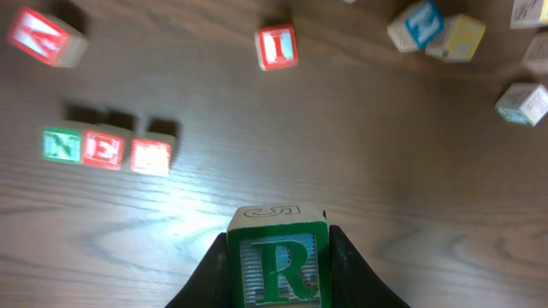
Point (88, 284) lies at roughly 300 millimetres from the camera.
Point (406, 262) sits 356 millimetres from the camera.
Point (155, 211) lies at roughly 288 millimetres from the camera.
